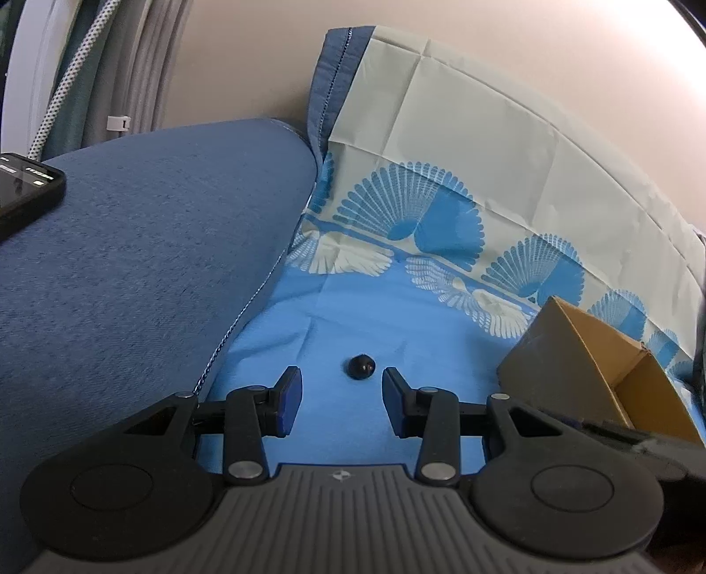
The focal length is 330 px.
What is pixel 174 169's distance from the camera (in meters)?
0.195

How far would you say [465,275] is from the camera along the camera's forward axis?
1.931ft

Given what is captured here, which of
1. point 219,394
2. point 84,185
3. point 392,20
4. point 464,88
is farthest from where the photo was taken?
point 392,20

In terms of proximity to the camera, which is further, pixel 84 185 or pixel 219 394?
pixel 219 394

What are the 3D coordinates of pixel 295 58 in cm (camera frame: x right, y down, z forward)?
(-11.0, -54.0, 60.2)

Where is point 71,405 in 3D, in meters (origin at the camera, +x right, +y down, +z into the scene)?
(-0.097, 0.039, 0.082)

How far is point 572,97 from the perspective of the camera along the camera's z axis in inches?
21.54

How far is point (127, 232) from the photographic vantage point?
0.135 m

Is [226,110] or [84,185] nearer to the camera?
[84,185]

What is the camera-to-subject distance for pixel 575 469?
5.1cm

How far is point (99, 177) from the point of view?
13.9cm

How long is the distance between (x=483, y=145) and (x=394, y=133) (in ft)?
0.539

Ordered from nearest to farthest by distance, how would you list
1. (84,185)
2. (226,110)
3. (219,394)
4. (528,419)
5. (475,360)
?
1. (528,419)
2. (84,185)
3. (219,394)
4. (475,360)
5. (226,110)

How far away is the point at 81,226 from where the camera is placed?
113 mm

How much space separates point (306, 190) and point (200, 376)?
31.1 cm

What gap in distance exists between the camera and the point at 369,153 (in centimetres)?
50.5

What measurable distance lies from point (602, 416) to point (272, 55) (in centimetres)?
86.5

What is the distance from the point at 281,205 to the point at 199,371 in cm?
19.8

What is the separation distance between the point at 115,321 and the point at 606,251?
0.823 m

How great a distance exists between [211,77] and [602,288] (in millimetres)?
1063

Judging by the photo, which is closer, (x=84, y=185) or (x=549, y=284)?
(x=84, y=185)

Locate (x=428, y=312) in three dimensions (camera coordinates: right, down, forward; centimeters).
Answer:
(12.3, 2.6, 46.9)

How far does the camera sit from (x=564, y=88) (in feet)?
1.775
